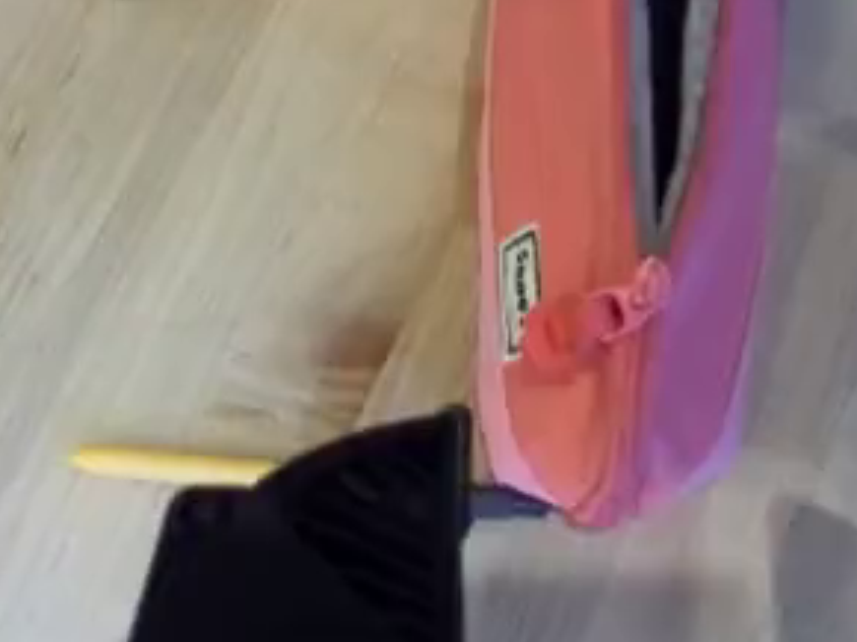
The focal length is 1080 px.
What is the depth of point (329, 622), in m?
0.12
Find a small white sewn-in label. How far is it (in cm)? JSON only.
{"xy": [524, 244], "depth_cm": 29.2}
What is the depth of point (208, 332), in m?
0.35
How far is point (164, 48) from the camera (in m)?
0.37
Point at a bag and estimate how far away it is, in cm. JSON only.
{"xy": [636, 31], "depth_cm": 26.8}
